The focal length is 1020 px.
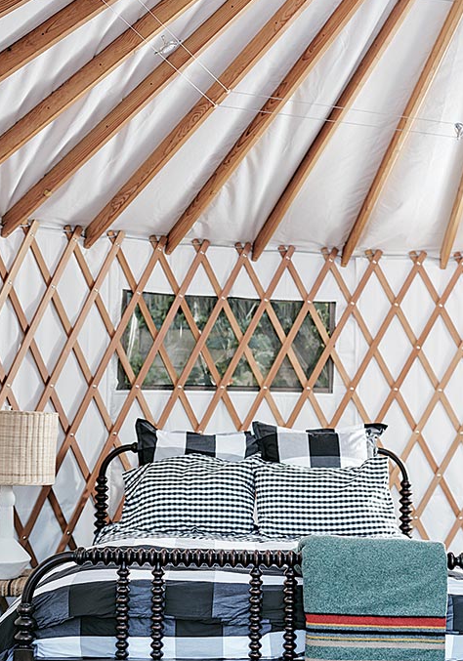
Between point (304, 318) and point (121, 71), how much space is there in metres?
2.08

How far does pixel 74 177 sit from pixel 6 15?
4.62ft

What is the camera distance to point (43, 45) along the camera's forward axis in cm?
342

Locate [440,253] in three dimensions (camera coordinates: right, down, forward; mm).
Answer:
(1154, -427, 5591)

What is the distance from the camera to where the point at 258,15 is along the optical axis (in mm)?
3852

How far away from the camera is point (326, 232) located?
5.45 meters

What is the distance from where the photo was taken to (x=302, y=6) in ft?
12.1

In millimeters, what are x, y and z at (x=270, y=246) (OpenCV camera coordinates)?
(212, -462, 5572)

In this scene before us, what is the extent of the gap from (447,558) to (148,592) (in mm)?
900

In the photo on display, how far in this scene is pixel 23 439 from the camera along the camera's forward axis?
13.6ft

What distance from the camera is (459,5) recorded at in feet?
12.6

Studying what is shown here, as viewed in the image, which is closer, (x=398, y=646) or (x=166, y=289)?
(x=398, y=646)

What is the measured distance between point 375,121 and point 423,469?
1.99 metres

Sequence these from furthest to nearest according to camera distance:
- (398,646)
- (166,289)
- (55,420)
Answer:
1. (166,289)
2. (55,420)
3. (398,646)

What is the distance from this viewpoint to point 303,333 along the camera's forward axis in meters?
5.60

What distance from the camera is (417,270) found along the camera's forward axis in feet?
18.3

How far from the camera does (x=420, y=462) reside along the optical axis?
5551 millimetres

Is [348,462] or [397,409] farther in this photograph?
[397,409]

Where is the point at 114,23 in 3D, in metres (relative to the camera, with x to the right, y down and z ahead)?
(-0.42, -1.09, 3.61)

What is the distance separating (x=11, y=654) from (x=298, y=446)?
204 centimetres

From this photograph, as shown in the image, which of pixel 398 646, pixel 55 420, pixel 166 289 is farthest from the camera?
pixel 166 289

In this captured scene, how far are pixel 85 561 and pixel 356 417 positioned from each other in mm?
2735

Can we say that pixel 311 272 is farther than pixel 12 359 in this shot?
Yes
